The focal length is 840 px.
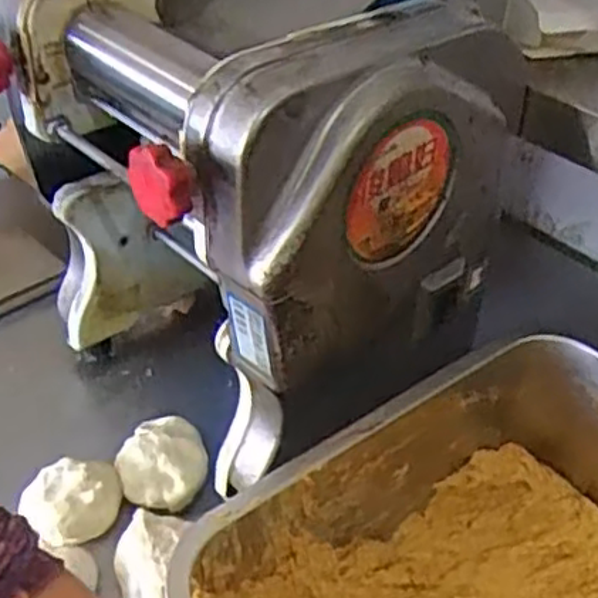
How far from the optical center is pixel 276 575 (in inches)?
20.65

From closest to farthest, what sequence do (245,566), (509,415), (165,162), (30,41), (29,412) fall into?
(165,162), (245,566), (30,41), (509,415), (29,412)

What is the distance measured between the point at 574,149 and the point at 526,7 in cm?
13.2

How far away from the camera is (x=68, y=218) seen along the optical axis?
668 mm

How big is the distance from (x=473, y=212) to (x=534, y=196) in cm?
36.1

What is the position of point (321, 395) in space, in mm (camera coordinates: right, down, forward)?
(16, 68, 601)

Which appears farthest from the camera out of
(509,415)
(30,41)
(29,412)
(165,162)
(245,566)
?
(29,412)

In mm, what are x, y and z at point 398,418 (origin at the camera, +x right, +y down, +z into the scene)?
(64, 76, 543)

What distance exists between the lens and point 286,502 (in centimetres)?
49.5

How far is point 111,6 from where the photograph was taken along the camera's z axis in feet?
1.86

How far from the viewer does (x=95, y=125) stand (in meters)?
0.63

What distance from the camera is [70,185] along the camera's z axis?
665 millimetres

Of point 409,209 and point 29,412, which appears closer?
point 409,209

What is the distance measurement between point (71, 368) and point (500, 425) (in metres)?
0.38

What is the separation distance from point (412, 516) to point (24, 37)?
0.43 metres

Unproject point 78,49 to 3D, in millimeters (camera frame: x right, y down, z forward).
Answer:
(-153, -174, 574)

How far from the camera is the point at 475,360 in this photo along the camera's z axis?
58.3 cm

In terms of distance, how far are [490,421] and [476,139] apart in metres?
0.21

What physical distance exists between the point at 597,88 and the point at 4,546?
50.9 cm

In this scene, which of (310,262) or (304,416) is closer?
(310,262)

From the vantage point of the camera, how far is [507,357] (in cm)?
59.5

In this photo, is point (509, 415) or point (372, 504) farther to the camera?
point (509, 415)

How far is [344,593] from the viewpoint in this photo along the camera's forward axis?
0.53 meters
